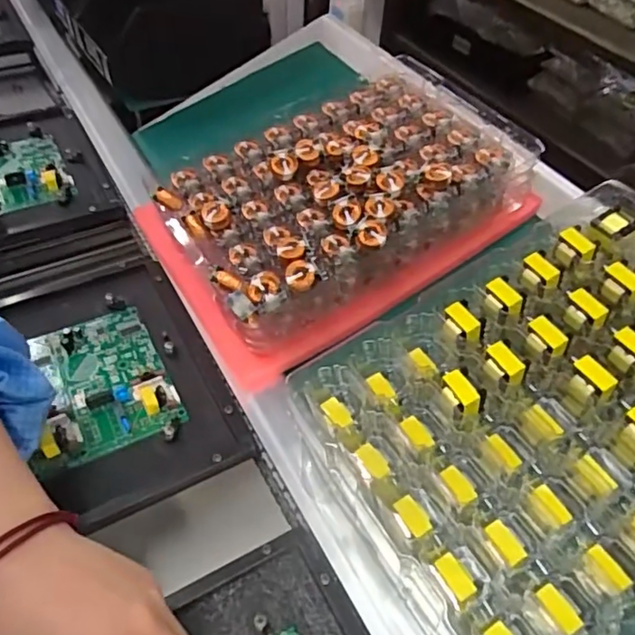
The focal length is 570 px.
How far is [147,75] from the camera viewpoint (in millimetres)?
874

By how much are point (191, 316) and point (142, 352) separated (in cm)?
5.2

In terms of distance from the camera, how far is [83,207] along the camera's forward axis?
0.563 meters

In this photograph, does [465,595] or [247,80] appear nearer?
[465,595]

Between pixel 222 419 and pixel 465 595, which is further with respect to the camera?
pixel 222 419

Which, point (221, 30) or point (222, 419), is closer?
point (222, 419)

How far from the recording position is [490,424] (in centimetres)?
36.6

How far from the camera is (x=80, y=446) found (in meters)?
0.415

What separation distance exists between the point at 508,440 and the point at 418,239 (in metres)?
0.187

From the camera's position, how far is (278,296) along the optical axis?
0.404m

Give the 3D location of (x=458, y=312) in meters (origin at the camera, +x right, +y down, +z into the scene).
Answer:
(0.097, -0.003, 0.388)

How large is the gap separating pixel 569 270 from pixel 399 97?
8.95 inches

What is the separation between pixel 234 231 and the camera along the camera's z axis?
0.449 m

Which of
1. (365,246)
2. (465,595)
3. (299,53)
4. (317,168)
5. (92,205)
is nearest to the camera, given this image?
(465,595)

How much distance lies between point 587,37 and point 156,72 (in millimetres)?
1052

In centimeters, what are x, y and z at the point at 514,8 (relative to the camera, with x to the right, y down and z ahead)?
(49.4, -77.6, 142.0)

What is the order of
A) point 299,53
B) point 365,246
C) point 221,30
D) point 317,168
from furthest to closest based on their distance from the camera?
point 221,30 > point 299,53 > point 317,168 > point 365,246

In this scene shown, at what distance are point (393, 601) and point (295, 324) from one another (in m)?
0.207

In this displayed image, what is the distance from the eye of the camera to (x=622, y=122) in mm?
1389

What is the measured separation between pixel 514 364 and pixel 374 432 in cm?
10.0

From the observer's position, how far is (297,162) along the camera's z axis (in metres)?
0.462

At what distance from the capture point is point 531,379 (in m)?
0.374

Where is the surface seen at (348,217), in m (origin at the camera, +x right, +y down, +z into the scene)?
(0.024, -0.076, 0.431)
